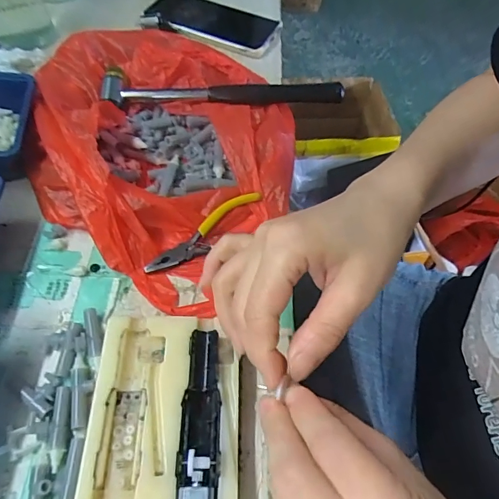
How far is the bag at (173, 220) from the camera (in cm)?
38.2
